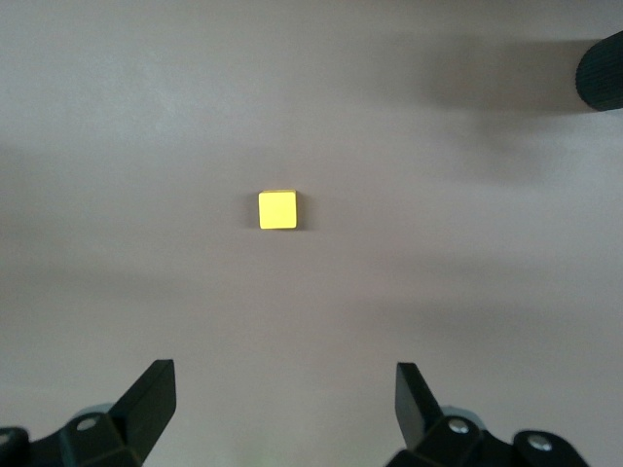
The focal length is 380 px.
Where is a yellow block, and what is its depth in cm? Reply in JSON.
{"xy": [277, 203], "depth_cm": 51.1}
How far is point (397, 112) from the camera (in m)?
0.535
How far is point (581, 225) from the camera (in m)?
0.559
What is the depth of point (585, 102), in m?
0.527
